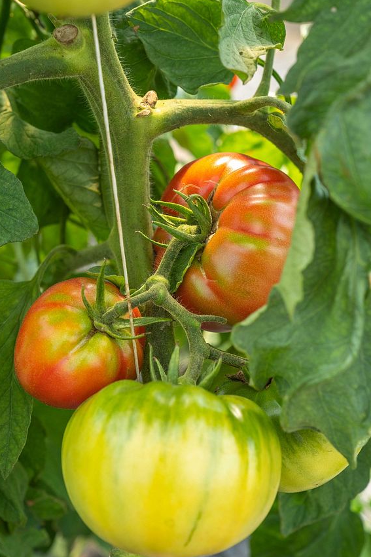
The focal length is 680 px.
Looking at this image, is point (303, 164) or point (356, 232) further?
point (303, 164)

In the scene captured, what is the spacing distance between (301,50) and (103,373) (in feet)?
0.79

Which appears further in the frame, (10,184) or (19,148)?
(19,148)

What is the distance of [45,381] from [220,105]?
248 mm

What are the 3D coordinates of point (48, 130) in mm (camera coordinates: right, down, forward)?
(-141, -152, 700)

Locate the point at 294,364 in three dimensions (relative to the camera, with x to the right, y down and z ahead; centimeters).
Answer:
(6, 5, 38)

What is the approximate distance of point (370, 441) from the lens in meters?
0.59

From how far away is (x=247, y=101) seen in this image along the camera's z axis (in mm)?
520

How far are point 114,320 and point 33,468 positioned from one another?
34cm

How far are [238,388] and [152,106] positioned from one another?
0.72 feet

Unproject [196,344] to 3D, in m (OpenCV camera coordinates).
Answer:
(0.01, 0.04, 0.43)

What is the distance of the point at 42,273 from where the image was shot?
620 millimetres

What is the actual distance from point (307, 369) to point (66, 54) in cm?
27

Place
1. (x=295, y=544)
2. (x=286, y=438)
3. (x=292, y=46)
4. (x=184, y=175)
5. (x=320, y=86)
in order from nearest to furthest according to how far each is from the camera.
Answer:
(x=320, y=86), (x=286, y=438), (x=184, y=175), (x=295, y=544), (x=292, y=46)

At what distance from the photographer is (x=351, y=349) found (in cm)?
37

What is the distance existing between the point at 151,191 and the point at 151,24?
0.68ft

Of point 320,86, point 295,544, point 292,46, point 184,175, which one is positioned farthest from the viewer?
point 292,46

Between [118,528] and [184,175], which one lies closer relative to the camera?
[118,528]

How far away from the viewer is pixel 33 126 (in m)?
0.64

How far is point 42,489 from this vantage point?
2.81ft

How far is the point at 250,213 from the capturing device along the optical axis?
0.47 m

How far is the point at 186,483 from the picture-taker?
1.20ft

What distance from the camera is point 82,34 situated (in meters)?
0.47
